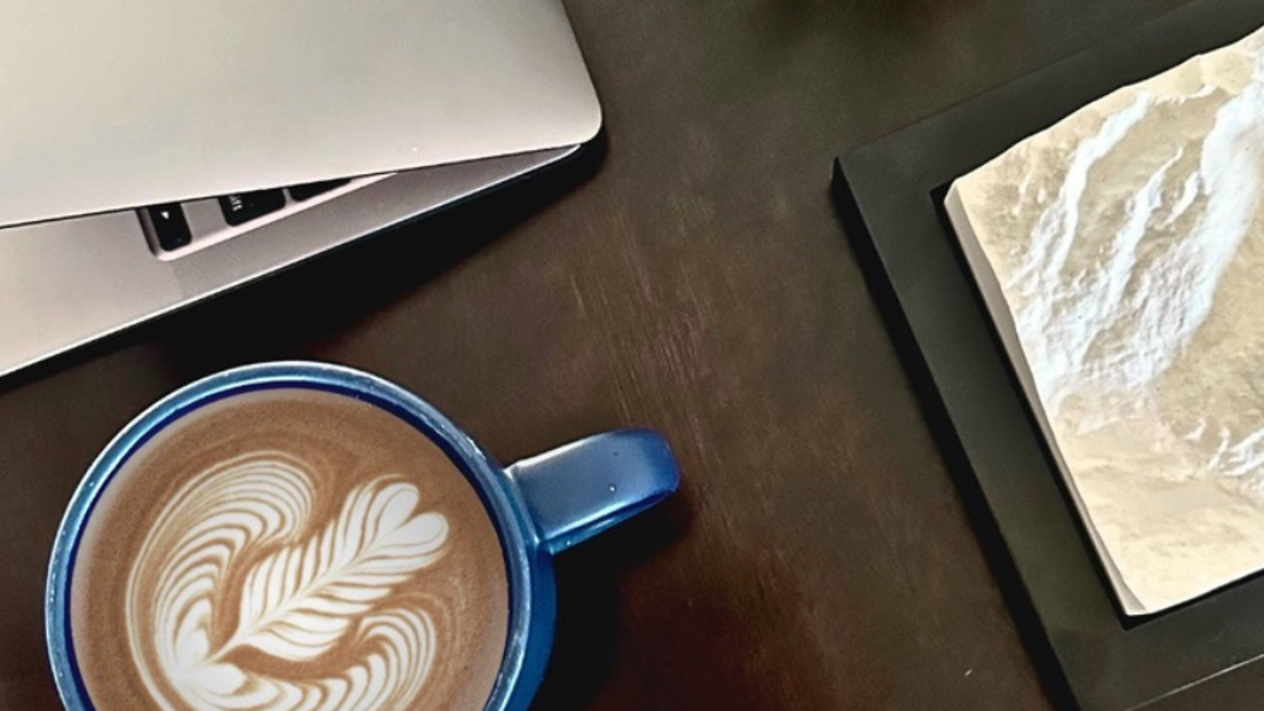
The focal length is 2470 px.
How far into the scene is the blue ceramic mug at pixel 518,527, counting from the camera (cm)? Depth: 47.9 cm.
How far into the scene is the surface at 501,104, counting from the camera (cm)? Depth: 51.8 cm.
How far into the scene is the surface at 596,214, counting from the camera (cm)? Depth: 54.3 cm.
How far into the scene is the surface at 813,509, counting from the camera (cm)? Depth: 53.3 cm.
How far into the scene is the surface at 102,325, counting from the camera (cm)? Depth: 53.0 cm.
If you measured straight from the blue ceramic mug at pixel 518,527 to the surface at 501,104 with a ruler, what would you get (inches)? Roughly 3.6 in.
